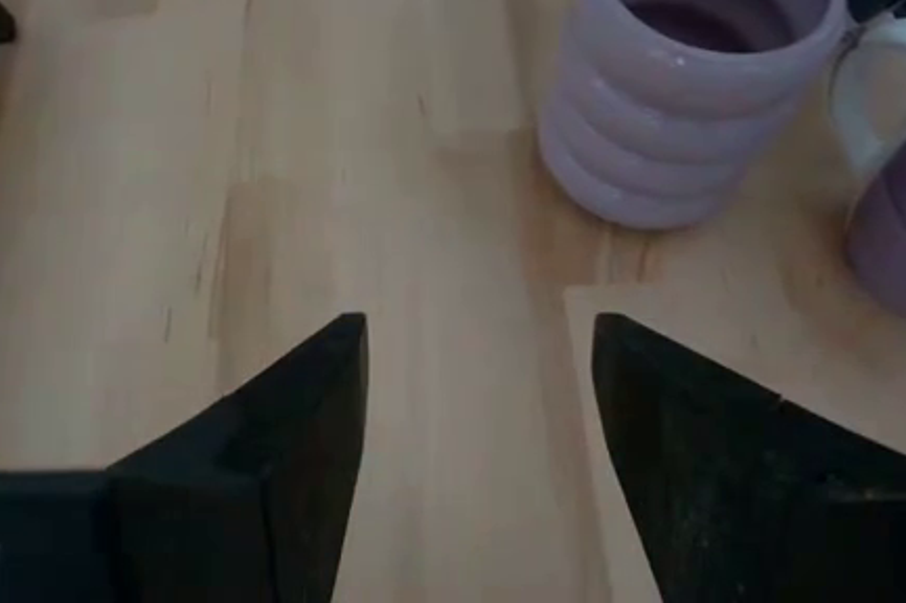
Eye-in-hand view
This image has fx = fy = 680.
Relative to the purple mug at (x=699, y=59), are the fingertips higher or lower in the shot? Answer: Lower
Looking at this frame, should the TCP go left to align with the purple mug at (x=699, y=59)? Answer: No
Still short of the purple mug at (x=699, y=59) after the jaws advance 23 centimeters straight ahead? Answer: No
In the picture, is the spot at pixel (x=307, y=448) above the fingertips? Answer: No
